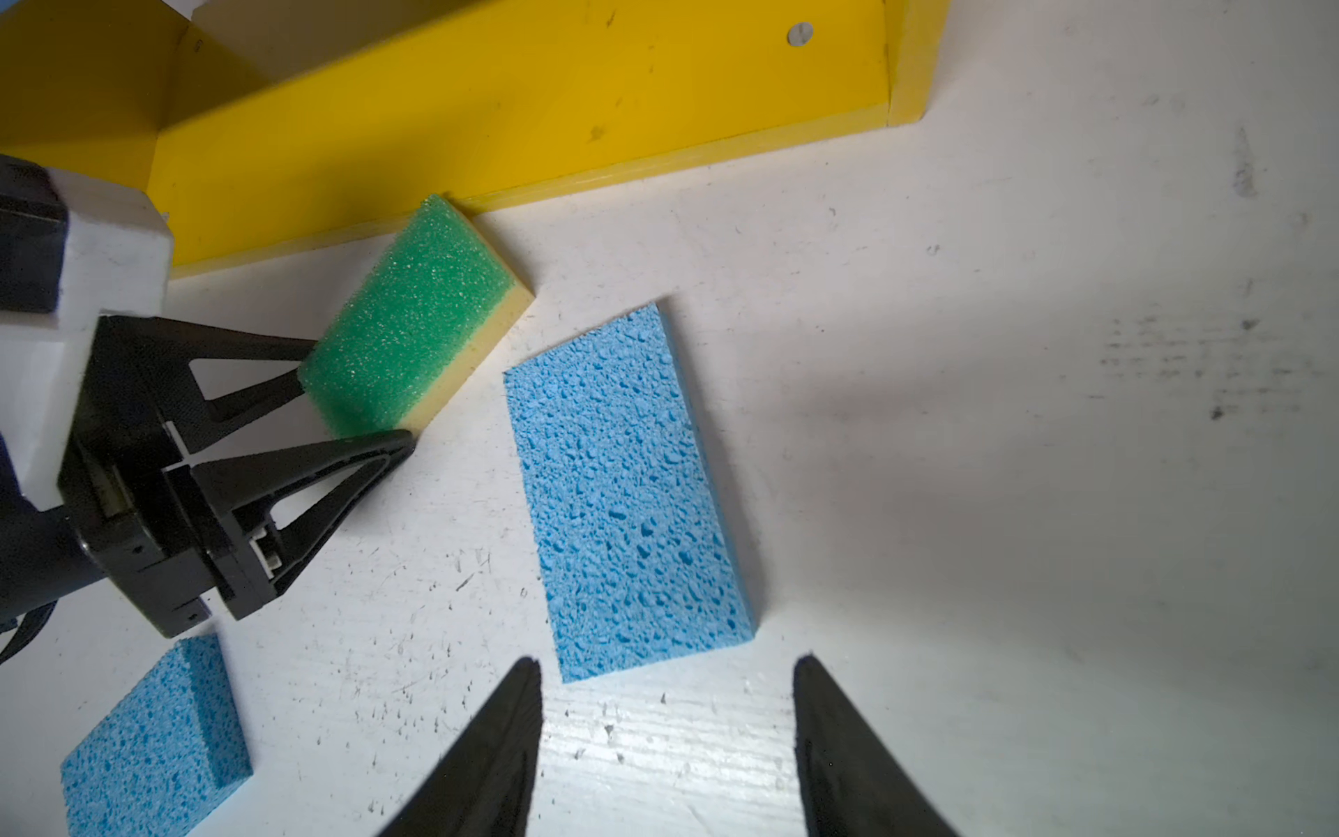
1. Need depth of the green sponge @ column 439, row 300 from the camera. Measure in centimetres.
That's 21.8 centimetres.
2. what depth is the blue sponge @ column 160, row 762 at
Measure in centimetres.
It's 23.9 centimetres away.
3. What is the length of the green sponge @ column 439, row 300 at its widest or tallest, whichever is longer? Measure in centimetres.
I'd say 11.5 centimetres.
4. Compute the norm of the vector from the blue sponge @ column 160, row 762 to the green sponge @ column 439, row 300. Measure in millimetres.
Roughly 265 millimetres in a straight line.
